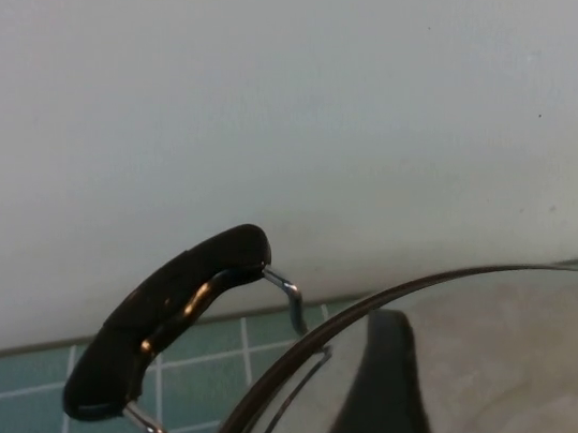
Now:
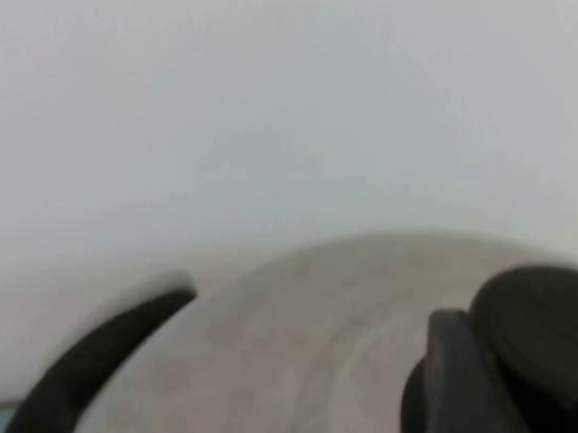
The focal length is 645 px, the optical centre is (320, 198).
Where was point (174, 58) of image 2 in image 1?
[303, 3]
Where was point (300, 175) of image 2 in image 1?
[430, 124]
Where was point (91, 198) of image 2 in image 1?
[219, 157]
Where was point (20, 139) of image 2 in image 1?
[150, 98]
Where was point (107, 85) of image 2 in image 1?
[236, 36]
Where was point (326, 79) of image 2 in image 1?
[462, 17]
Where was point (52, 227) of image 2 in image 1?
[180, 187]
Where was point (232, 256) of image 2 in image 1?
[356, 213]
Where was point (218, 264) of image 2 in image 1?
[342, 221]
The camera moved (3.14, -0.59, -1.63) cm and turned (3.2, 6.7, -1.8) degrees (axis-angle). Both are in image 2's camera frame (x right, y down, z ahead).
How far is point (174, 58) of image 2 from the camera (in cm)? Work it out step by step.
In image 1: (303, 3)
Lens distortion: small
With the camera's turn undone = (303, 3) rotated by (-3.2, -6.7, 1.8) degrees = (233, 38)
Disparity in x = 233 − 174 = 59 px
Pixels from centre = 233 − 320 = -87 px
Depth = (focal length × move right − pixels from centre × move ahead) / disparity = (645 × 3.14 − (-87) × (-1.63)) / 59 = (2025.3 − 141.81) / 59 = 1883.49 / 59 = 31.9 cm
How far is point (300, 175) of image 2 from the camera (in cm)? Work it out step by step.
In image 1: (430, 124)
Lens distortion: small
With the camera's turn undone = (430, 124) rotated by (-3.2, -6.7, 1.8) degrees = (355, 163)
Disparity in x = 355 − 300 = 55 px
Pixels from centre = 355 − 320 = 35 px
Depth = (focal length × move right − pixels from centre × move ahead) / disparity = (645 × 3.14 − 35 × (-1.63)) / 55 = (2025.3 − (-57.05)) / 55 = 2082.35 / 55 = 37.9 cm
